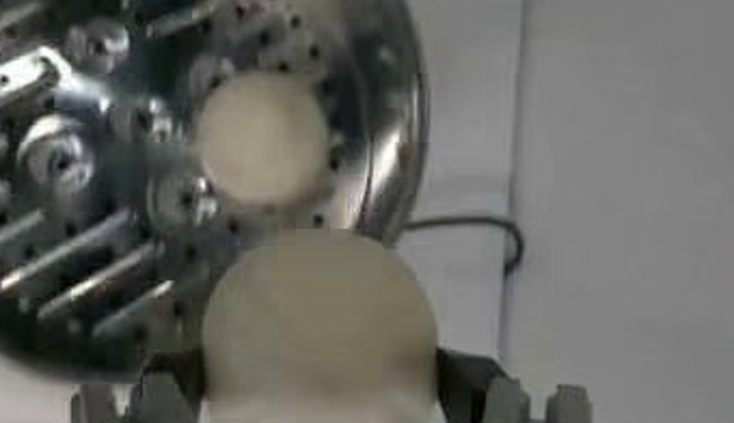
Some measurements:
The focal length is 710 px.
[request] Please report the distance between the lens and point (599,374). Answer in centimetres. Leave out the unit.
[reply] 62.4
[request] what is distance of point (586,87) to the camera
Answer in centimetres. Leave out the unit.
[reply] 68.0
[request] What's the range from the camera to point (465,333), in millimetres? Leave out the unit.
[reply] 607
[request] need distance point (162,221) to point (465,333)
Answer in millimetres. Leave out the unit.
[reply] 306
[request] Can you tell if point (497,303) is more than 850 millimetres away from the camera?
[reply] no
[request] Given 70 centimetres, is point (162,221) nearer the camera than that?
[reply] yes
